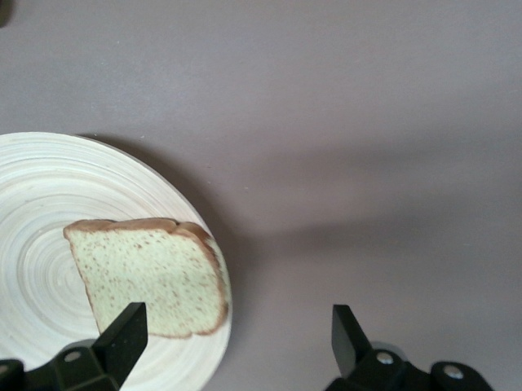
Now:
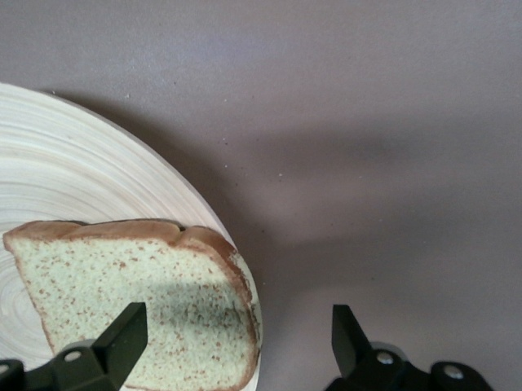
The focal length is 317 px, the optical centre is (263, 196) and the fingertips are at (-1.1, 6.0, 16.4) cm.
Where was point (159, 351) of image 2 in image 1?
[163, 306]
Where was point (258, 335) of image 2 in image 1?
[226, 292]
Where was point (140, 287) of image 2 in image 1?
[151, 261]
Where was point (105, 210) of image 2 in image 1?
[128, 212]
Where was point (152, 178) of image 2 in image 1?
[158, 191]
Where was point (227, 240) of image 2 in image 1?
[205, 230]
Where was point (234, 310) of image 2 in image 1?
[209, 275]
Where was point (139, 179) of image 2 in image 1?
[149, 192]
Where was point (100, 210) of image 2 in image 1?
[124, 212]
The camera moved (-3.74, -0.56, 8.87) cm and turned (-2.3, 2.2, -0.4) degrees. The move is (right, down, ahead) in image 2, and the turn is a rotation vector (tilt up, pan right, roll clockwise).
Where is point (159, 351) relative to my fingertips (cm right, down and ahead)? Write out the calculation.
Same point in image 1: (163, 306)
Lens distortion: small
Without the rotation = (163, 306) rotated by (2.3, -2.2, 0.4) degrees = (150, 293)
Shift in y = 293 − 351 = -58 px
Pixels from centre = 293 − 196 = 97 px
Depth = (focal length × move down − pixels from centre × move ahead) / shift = (317 × (-0.56) − 97 × 8.87) / (-58) = (-177.52 − 860.39) / (-58) = -1037.91 / (-58) = 17.9 cm
Right of the camera = (x − centre x) × depth / focal length = (159 − 263) × 17.9 / 317 = -5.9 cm
Down from the camera = (y − centre y) × depth / focal length = (351 − 196) × 17.9 / 317 = 8.8 cm
Offset = (right, down, depth) − fingertips = (-5.9, 8.8, 17.9) − (-1.1, 6.0, 16.4) = (-4.8, 2.8, 1.5) cm
Is that point where the fingertips would close? no
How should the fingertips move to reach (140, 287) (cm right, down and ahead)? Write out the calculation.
Same point in image 1: (151, 261)
Lens distortion: small
Without the rotation = (151, 261) rotated by (2.3, -2.2, 0.4) degrees = (138, 248)
Shift in y = 248 − 287 = -39 px
Pixels from centre = 248 − 196 = 52 px
Depth = (focal length × move down − pixels from centre × move ahead) / shift = (317 × (-0.56) − 52 × 8.87) / (-39) = (-177.52 − 461.24) / (-39) = -638.76 / (-39) = 16.4 cm
Right of the camera = (x − centre x) × depth / focal length = (140 − 263) × 16.4 / 317 = -6.4 cm
Down from the camera = (y − centre y) × depth / focal length = (287 − 196) × 16.4 / 317 = 4.7 cm
Offset = (right, down, depth) − fingertips = (-6.4, 4.7, 16.4) − (-1.1, 6.0, 16.4) = (-5.3, -1.3, 0.0) cm
Is that point where the fingertips would close? no
